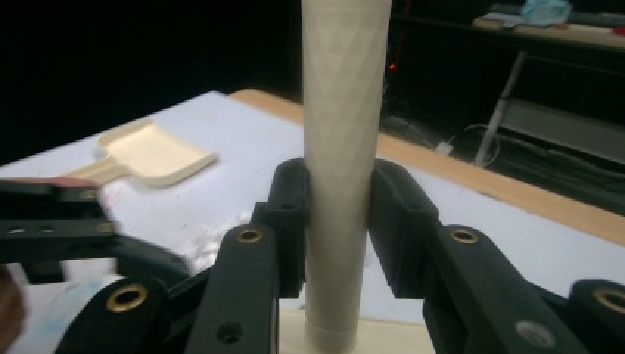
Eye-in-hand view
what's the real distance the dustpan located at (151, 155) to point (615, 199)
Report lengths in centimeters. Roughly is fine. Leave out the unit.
177
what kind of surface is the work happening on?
white tabletop with a wood-coloured edge
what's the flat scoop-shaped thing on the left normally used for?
collecting swept-up debris
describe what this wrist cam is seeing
A black gripper holds a cream-coloured textured cylindrical handle upright over a white table, with a cream dustpan lying to the left and another black gripper partly in view.
